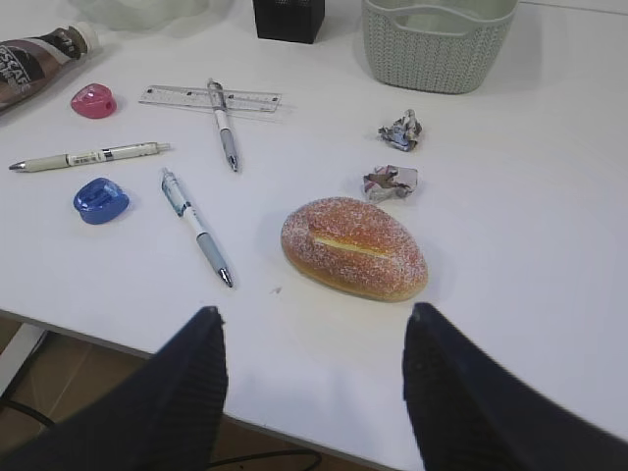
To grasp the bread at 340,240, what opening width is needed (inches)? 2.6 in
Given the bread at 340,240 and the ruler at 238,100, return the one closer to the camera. The bread
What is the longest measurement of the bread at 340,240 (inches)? 4.4 in
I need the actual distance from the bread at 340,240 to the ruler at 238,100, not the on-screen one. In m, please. 0.257 m
